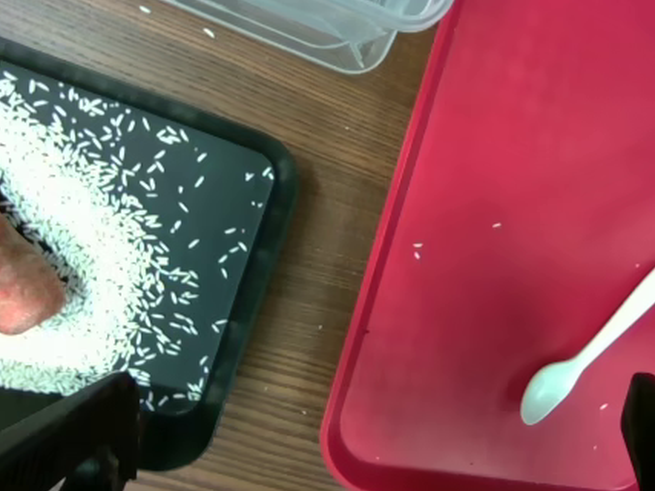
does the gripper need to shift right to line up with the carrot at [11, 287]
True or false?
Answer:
false
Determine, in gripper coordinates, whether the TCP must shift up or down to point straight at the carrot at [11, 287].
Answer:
down
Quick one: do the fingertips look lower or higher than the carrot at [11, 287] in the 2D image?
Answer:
lower
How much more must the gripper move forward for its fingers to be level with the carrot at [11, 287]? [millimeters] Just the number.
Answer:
122
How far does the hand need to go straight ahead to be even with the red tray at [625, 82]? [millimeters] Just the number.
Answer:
278
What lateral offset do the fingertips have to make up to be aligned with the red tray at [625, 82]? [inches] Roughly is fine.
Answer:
6 to the right
